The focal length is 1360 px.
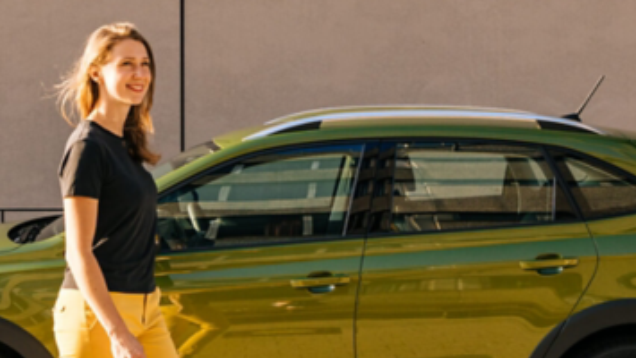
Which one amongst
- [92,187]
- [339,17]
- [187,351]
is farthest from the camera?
[339,17]

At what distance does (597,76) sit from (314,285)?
400 centimetres

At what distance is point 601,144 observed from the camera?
5.82m

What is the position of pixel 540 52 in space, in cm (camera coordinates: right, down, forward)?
(144, -82, 888)

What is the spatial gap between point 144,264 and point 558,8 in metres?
5.26

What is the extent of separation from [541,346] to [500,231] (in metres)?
0.50

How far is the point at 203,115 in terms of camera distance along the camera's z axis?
8872 millimetres

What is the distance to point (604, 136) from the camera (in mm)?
5857

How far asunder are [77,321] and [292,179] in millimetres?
1726

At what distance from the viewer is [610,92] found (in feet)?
29.2

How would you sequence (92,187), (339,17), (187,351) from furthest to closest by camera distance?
1. (339,17)
2. (187,351)
3. (92,187)

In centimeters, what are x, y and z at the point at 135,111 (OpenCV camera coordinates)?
(-59, -21, 438)

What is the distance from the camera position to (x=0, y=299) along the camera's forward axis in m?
5.48

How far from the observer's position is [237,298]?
5.45 meters

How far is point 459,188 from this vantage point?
570 centimetres

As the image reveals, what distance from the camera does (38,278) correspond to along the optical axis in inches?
217

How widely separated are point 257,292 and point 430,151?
97 cm

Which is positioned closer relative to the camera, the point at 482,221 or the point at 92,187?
the point at 92,187

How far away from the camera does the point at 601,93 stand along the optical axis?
8870mm

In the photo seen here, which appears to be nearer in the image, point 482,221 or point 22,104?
point 482,221

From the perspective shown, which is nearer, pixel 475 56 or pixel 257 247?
pixel 257 247

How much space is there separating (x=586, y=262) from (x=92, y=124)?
235cm

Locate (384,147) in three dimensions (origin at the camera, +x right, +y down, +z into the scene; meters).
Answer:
(0.28, -0.13, 5.74)
